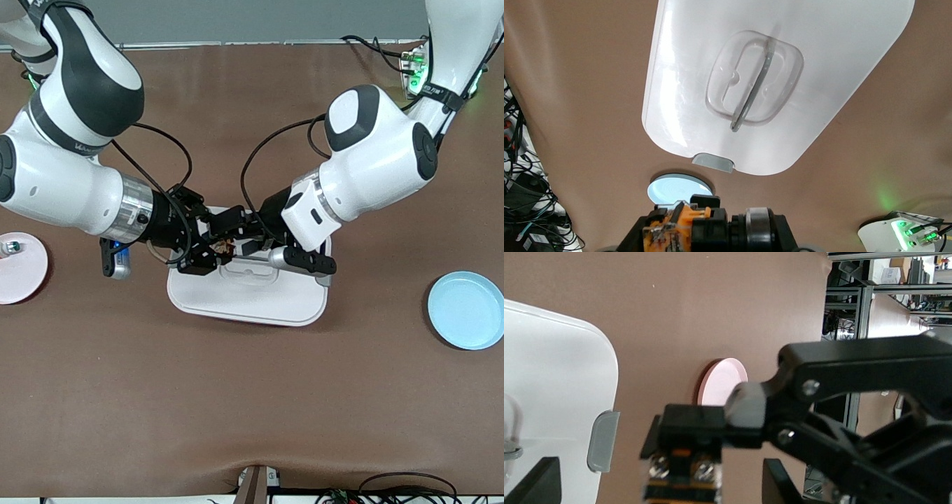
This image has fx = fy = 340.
How far would my fingertips travel in a straight line to get to the orange switch seen at (683, 496) in cm?
Answer: 2.2
